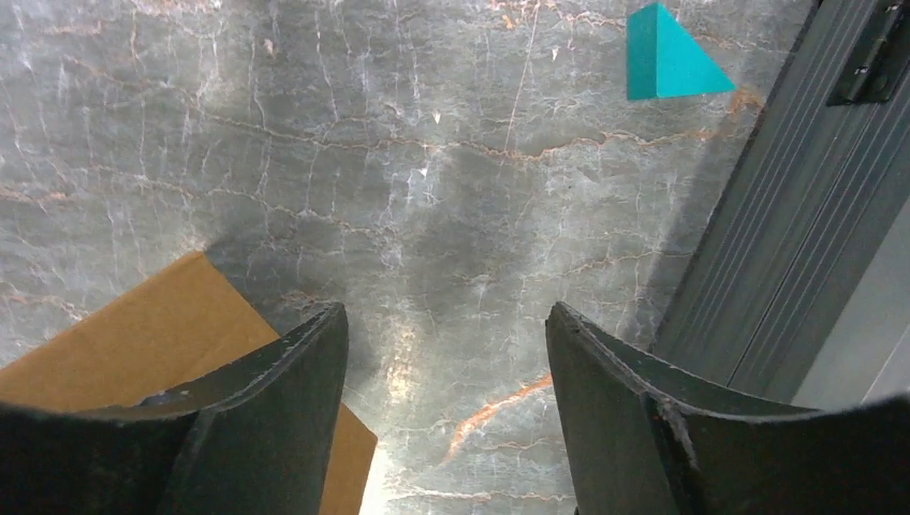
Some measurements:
At what distance from the camera does the teal block appear in inches?

7.1 in.

how far to the box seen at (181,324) from the fingertips
Give it in inches.

3.8 in.

Should the hand be moved left or right to match up with the teal block?

Right.

